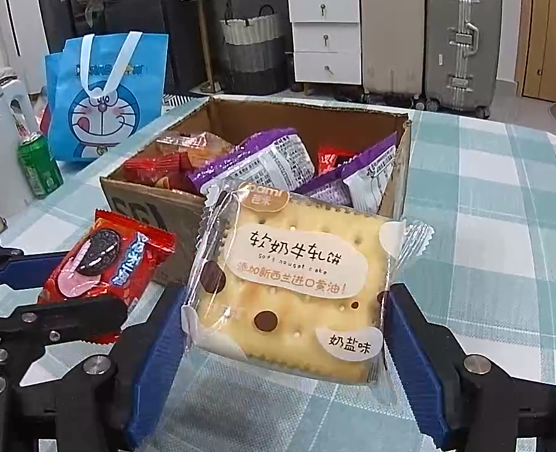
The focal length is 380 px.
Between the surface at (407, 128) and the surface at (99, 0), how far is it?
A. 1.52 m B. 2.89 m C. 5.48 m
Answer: B
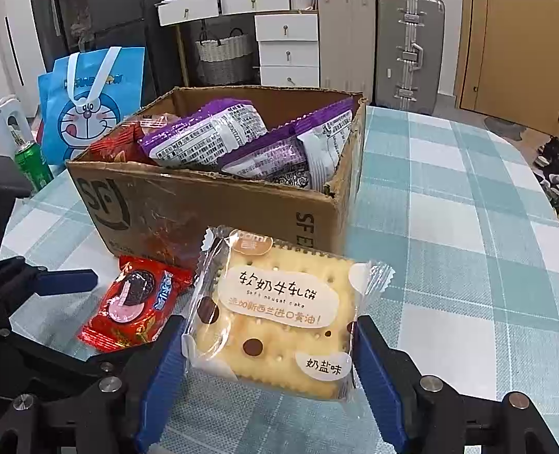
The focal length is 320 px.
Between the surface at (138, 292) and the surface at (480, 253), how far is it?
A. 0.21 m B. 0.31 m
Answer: B
